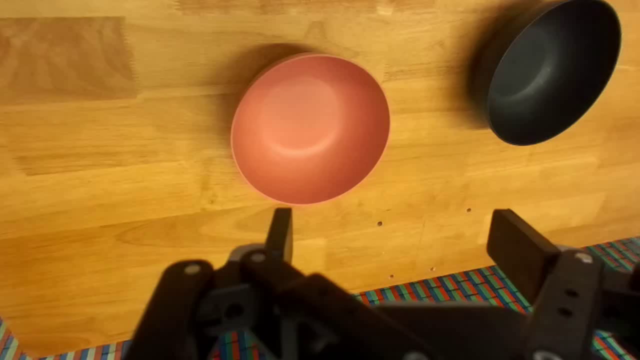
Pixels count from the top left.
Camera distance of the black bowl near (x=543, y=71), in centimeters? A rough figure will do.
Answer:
49
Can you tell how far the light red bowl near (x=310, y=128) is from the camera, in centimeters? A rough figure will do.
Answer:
44
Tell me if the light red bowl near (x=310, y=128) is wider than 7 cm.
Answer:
yep
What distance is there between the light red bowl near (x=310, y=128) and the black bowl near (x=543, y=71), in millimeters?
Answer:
320
